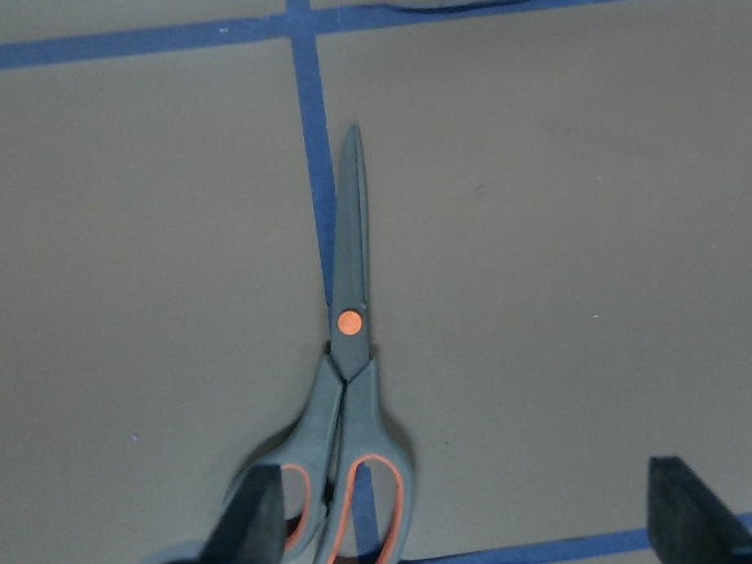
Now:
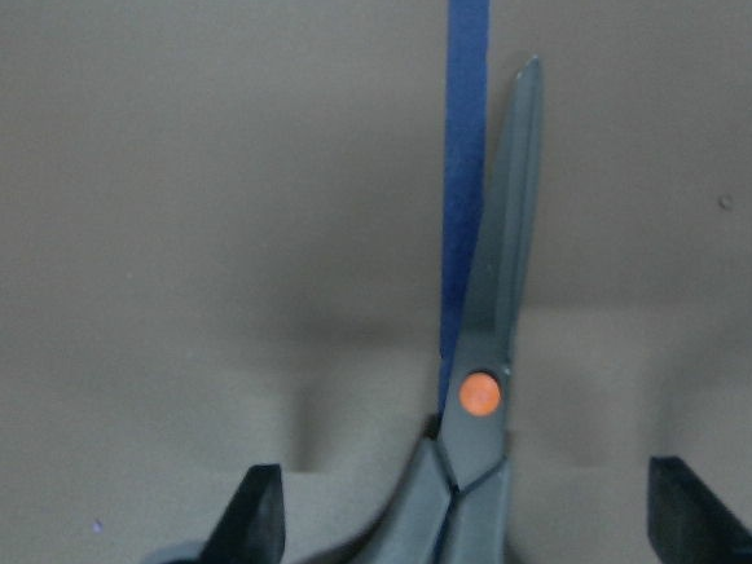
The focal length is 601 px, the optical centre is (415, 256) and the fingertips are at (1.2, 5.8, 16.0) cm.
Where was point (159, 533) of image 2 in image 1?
[174, 436]
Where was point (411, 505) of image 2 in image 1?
[319, 393]
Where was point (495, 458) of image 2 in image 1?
[365, 359]
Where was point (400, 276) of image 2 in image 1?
[295, 260]
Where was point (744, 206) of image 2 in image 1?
[492, 190]
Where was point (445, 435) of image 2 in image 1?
[334, 349]
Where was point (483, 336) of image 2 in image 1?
[347, 289]
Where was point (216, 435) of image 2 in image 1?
[198, 368]
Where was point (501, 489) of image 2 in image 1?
[371, 376]
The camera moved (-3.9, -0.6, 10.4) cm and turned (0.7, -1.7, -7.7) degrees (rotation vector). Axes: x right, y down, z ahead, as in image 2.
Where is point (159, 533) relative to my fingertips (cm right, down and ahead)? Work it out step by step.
Match in image 1: (174, 436)
Lens distortion: small
Corrected for the turn = (174, 436) rotated by (-0.7, 1.7, 7.7) degrees = (172, 409)
Shift in y = 409 − 533 = -124 px
Pixels from centre = 409 − 256 = 153 px
Depth = (focal length × move down − pixels from centre × move ahead) / shift = (601 × (-0.6) − 153 × 10.4) / (-124) = (-360.6 − 1591.2) / (-124) = -1951.8 / (-124) = 15.7 cm
Right of the camera = (x − centre x) × depth / focal length = (159 − 415) × 15.7 / 601 = -6.7 cm
Down from the camera = (y − centre y) × depth / focal length = (533 − 256) × 15.7 / 601 = 7.2 cm
Offset = (right, down, depth) − fingertips = (-6.7, 7.2, 15.7) − (1.2, 5.8, 16.0) = (-7.9, 1.4, -0.3) cm
Is that point where the fingertips would close? no
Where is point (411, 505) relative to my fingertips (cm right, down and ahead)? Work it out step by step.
Match in image 1: (319, 393)
Lens distortion: small
Corrected for the turn = (319, 393) rotated by (-0.7, 1.7, 7.7) degrees = (319, 387)
Shift in y = 387 − 505 = -118 px
Pixels from centre = 387 − 256 = 131 px
Depth = (focal length × move down − pixels from centre × move ahead) / shift = (601 × (-0.6) − 131 × 10.4) / (-118) = (-360.6 − 1362.4) / (-118) = -1723 / (-118) = 14.6 cm
Right of the camera = (x − centre x) × depth / focal length = (411 − 415) × 14.6 / 601 = -0.1 cm
Down from the camera = (y − centre y) × depth / focal length = (505 − 256) × 14.6 / 601 = 6.0 cm
Offset = (right, down, depth) − fingertips = (-0.1, 6.0, 14.6) − (1.2, 5.8, 16.0) = (-1.3, 0.2, -1.4) cm
Is that point where the fingertips would close? yes
